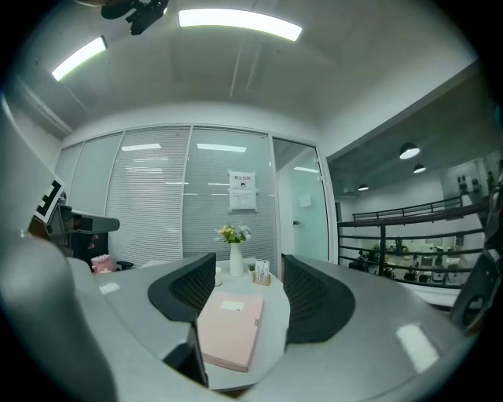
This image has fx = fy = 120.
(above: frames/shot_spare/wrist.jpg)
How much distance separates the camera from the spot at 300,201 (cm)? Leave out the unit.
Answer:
219
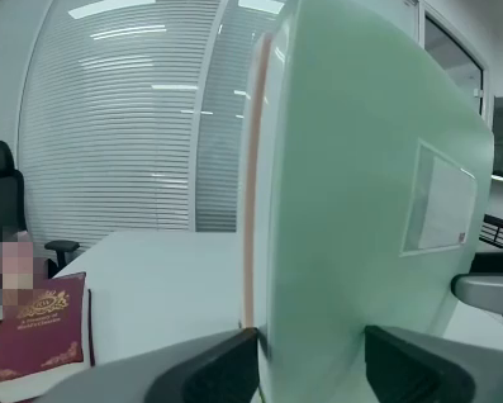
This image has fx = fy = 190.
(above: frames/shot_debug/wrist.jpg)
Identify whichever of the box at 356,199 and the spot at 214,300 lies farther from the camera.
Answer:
spot at 214,300
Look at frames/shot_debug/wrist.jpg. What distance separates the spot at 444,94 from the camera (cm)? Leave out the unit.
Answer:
6
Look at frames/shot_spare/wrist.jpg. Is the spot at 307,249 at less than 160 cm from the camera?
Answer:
no
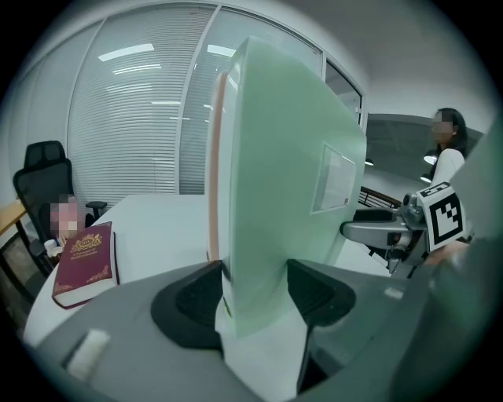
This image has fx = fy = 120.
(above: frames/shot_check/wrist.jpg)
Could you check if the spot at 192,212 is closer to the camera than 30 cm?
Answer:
no
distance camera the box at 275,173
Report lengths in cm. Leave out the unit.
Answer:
7
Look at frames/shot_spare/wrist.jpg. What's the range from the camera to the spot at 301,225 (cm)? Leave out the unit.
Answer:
216
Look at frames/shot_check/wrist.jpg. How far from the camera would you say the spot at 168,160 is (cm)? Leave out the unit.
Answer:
66
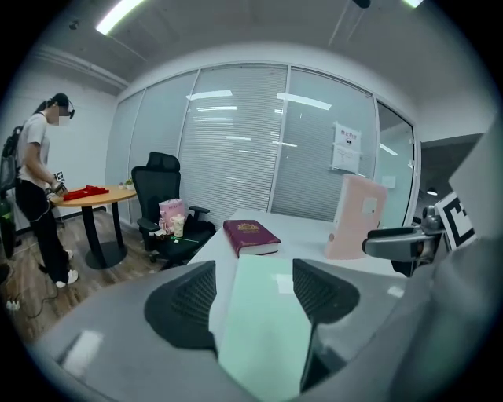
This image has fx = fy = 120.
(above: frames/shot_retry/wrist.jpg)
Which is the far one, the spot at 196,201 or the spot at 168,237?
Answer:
spot at 196,201
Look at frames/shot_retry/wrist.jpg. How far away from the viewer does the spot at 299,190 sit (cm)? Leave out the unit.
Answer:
107
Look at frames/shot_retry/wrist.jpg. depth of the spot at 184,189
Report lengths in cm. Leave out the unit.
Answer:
121
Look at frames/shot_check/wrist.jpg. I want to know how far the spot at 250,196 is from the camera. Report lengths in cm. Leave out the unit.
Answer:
6
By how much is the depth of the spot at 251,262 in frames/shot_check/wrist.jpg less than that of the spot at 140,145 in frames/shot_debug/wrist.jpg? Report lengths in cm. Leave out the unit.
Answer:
74
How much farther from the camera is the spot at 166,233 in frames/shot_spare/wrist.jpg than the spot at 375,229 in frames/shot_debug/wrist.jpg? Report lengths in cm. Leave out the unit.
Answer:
101
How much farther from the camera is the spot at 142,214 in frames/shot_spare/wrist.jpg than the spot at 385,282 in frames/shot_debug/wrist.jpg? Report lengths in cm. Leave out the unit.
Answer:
97
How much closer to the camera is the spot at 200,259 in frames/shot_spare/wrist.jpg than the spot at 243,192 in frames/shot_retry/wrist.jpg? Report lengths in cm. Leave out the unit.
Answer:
106
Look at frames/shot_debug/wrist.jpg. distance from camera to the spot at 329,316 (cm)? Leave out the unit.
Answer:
7
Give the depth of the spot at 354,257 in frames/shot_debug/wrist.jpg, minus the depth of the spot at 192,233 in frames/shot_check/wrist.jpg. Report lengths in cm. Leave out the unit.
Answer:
-27
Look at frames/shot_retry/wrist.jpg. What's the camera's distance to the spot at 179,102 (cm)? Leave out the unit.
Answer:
103
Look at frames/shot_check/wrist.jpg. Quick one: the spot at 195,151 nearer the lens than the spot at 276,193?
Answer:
no
